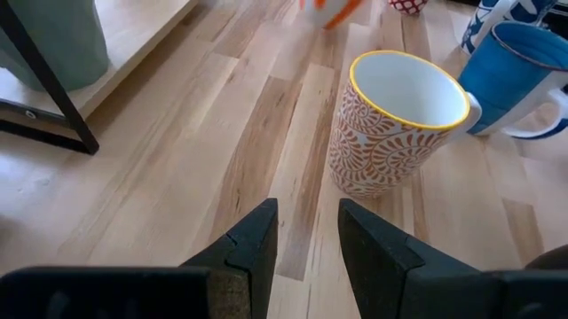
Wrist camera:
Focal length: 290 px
### If this photo were mirrored left-to-right, would the orange-patterned mug at (406,110) then appear to the left of the blue mug at (513,75)?
no

### From the camera's view, is the claim 'the blue mug at (513,75) is not left of the orange-patterned mug at (406,110)' mistaken?
no

